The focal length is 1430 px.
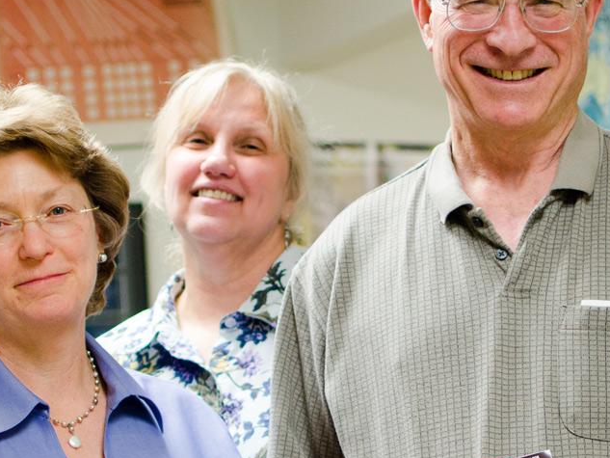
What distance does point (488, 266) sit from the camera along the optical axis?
1.58 metres

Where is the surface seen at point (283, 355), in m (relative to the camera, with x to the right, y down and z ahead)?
(-0.03, 0.15, 1.74)

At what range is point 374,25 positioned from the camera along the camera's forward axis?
12.8 ft

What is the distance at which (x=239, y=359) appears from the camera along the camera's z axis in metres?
2.13

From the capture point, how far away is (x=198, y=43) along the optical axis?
4154 millimetres

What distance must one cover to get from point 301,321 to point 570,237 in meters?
0.35

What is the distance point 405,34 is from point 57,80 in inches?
38.2

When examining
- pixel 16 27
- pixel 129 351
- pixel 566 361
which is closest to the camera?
pixel 566 361

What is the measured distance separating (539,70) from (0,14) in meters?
2.62

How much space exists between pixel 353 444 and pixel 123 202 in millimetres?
400

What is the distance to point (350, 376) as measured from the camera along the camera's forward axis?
5.36ft

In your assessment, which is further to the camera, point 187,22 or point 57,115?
point 187,22

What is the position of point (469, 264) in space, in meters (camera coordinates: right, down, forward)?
(0.18, 0.04, 1.59)

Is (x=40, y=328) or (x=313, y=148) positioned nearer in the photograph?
(x=40, y=328)

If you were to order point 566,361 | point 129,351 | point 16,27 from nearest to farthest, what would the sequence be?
point 566,361 → point 129,351 → point 16,27

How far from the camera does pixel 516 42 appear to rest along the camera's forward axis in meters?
1.56

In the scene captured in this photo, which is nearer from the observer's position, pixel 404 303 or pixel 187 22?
pixel 404 303

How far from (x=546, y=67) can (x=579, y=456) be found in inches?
16.6

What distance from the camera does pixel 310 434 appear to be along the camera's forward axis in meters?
1.69

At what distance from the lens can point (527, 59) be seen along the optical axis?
5.17 ft

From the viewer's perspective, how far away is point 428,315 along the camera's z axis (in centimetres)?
159

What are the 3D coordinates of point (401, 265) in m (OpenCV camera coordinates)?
(0.11, 0.04, 1.64)

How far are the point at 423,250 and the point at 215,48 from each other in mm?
2648
